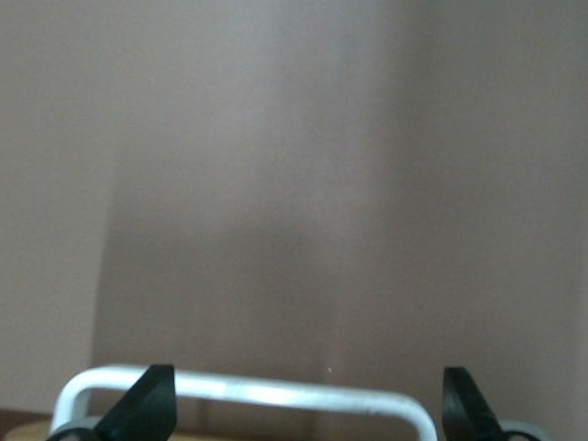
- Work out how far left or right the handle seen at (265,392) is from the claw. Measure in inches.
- 0.9 inches left.
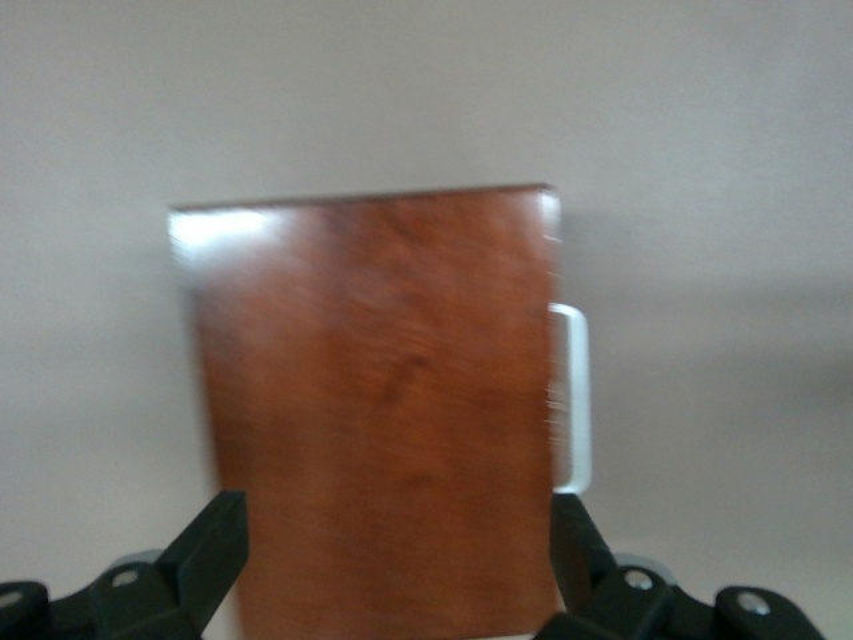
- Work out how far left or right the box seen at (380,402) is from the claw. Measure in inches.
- 1.0 inches left.
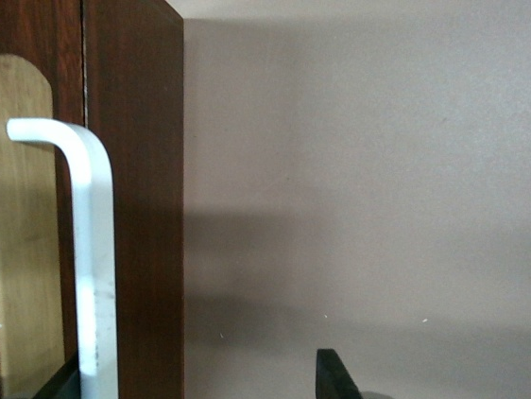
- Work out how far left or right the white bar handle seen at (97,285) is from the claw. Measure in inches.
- 1.3 inches left.
